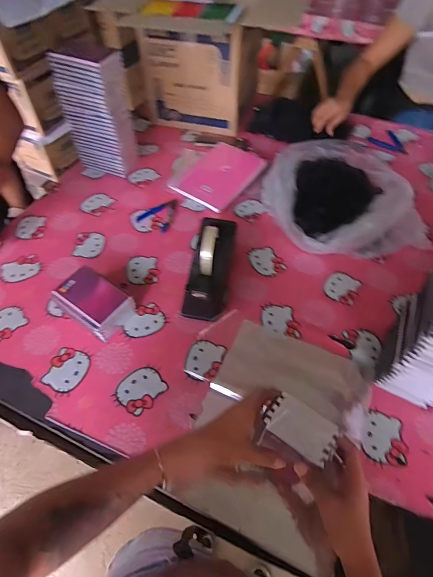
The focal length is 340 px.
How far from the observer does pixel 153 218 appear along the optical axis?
2.821ft

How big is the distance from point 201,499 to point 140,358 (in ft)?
0.859

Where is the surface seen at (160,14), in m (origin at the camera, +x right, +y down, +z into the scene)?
(-0.152, -0.742, 0.922)

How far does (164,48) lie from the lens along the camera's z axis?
0.944m

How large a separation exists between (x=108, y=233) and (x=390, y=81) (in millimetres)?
1073

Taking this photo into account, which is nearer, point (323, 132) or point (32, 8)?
point (323, 132)

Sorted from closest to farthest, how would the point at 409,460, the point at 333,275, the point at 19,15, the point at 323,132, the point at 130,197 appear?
the point at 409,460, the point at 333,275, the point at 130,197, the point at 323,132, the point at 19,15

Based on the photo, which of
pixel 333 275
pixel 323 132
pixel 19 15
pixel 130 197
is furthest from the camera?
pixel 19 15

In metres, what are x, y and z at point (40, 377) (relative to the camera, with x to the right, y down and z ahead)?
(-0.318, 0.160, 0.615)

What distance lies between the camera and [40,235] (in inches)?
32.74

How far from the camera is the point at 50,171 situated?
2.183m

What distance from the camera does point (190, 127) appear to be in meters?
1.115

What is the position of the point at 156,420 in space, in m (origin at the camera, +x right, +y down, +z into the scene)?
(-0.100, 0.222, 0.573)

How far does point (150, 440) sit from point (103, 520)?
17.1 centimetres

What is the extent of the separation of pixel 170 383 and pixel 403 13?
1.193 meters

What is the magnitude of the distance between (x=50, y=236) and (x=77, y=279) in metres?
0.230

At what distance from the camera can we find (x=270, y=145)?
41.13 inches

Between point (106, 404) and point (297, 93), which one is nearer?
point (106, 404)

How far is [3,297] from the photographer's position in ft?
2.363

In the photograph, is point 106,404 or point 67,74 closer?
point 106,404

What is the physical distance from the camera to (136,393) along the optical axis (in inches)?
23.63

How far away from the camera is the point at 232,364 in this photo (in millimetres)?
628

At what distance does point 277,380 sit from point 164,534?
0.395m
